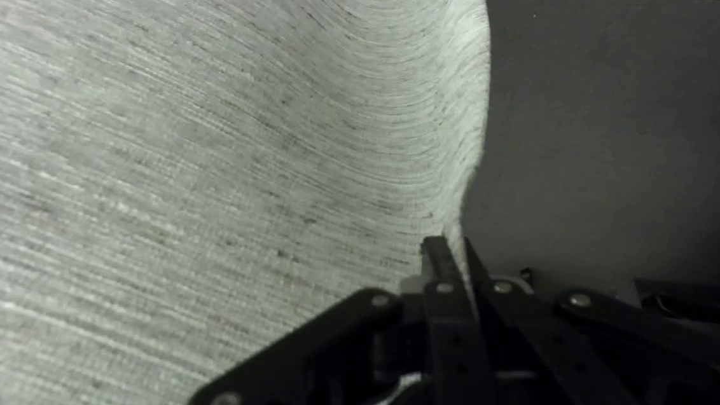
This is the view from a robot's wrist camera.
[request] camera to the point at x=337, y=333 distance pls
[reply] Its depth is about 106 mm.
[request] camera to the point at x=447, y=248 distance pls
[reply] Its depth is about 155 mm.
[request] camera to the point at x=420, y=400 distance pls
[reply] Its depth is about 89 mm.
[request] camera to the point at x=591, y=318 distance pls
[reply] Its depth is about 113 mm.
